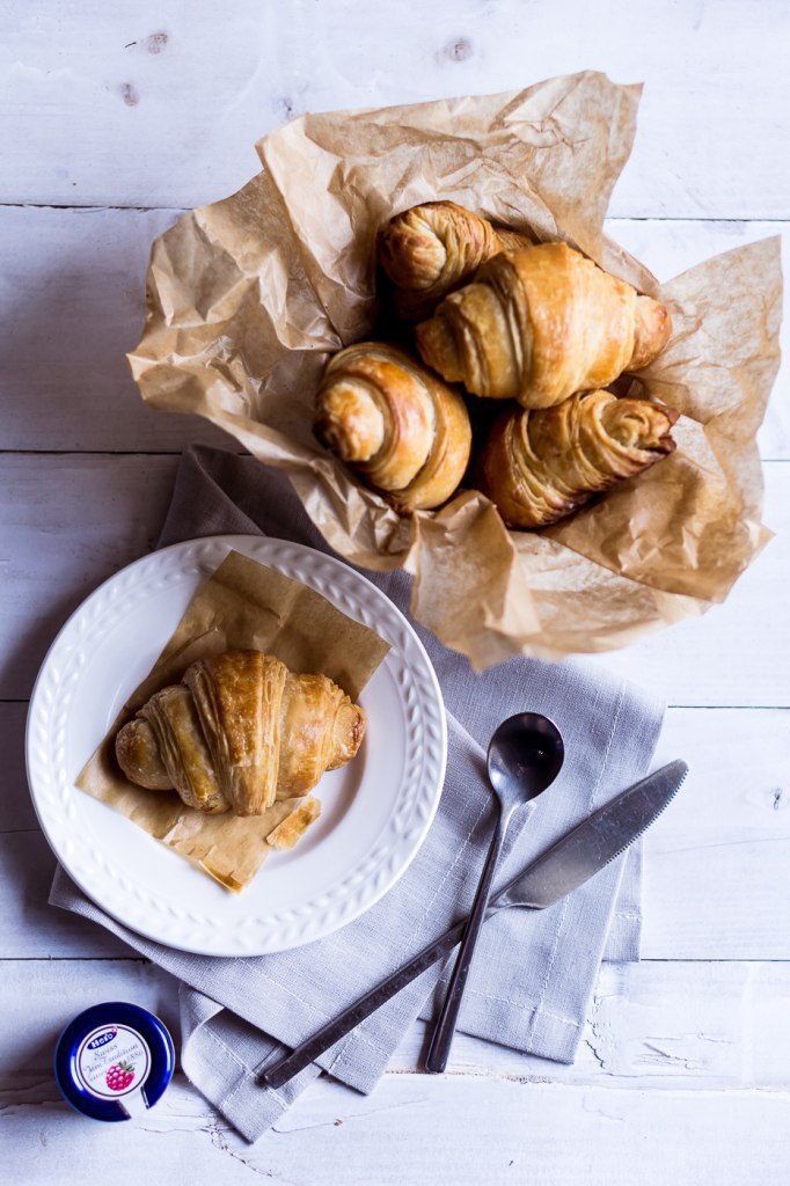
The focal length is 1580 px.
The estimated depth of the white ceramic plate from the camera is 63.4 cm.
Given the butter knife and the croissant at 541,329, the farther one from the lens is the butter knife.
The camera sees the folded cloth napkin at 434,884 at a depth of 65.6 cm.
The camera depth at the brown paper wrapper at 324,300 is 57.1 cm.
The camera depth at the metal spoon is 65.0 cm.
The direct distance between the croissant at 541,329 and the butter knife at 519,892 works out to 24.1 cm.
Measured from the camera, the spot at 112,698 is 62.5 cm away.
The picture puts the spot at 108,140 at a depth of 64.5 cm.
